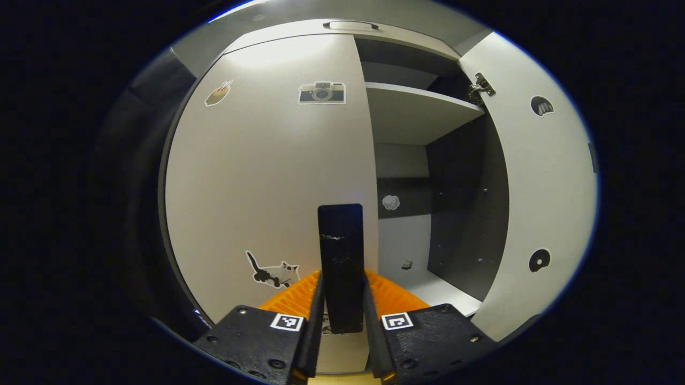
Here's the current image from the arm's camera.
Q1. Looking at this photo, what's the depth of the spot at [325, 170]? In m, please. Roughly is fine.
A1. 0.15 m.

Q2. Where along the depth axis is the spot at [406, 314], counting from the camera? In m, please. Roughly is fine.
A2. 0.06 m.

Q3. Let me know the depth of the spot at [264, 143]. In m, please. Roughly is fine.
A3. 0.14 m.

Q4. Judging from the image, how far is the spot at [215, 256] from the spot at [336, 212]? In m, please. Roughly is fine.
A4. 0.15 m.

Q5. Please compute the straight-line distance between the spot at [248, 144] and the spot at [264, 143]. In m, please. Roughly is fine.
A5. 0.02 m.

